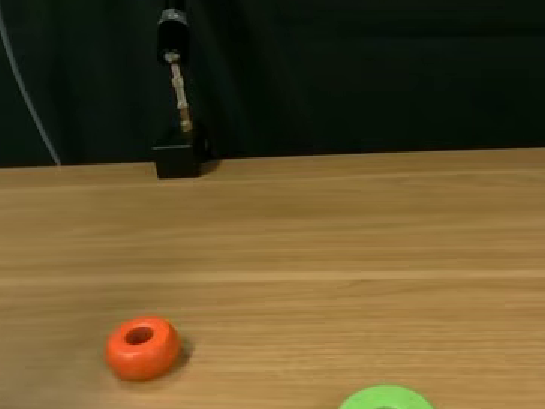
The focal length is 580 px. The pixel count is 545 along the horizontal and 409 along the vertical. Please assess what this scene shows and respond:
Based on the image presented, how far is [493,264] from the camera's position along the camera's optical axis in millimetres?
404

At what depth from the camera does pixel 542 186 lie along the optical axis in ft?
1.646

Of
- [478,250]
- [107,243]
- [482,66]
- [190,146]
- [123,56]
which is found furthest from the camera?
[123,56]

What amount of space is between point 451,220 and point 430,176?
3.51 inches

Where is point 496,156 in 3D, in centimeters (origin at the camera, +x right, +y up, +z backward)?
(22.2, 4.7, -57.0)

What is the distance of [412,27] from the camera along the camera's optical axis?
67.0 cm

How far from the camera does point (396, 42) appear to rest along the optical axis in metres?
0.681

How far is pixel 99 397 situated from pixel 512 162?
0.428 m

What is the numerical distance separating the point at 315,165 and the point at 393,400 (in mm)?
355

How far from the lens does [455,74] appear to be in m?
0.679

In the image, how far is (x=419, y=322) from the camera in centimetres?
35.6

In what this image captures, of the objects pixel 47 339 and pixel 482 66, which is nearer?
pixel 47 339

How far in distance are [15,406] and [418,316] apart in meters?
0.248

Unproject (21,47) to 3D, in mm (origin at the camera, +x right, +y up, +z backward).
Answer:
(-307, 192, -749)

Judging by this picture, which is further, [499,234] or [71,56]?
[71,56]

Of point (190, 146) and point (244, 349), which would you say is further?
point (190, 146)

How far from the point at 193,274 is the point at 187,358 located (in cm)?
9.7

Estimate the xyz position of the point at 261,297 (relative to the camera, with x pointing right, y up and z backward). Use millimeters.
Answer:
(-7, -65, -402)

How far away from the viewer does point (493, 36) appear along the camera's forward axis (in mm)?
653

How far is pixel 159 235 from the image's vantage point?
50.3 cm

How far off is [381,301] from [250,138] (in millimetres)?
431

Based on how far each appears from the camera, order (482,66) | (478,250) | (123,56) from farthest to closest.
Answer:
(123,56) → (482,66) → (478,250)

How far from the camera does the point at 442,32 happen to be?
66.4cm
